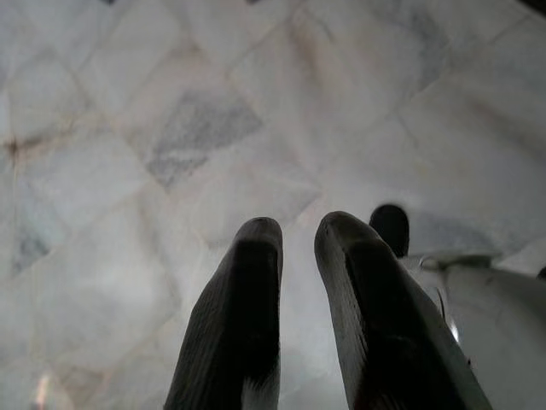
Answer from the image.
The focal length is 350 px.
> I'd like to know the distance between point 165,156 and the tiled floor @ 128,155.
Roughly 9.0 centimetres in a straight line.
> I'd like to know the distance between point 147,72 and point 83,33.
Roughly 21.8 centimetres in a straight line.
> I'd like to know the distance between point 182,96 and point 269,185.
Roughly 26.6 centimetres in a straight line.
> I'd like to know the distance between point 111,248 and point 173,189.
Roughly 19.5 centimetres in a straight line.
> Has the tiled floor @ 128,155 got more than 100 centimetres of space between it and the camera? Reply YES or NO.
NO
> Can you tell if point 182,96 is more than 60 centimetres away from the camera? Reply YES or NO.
YES
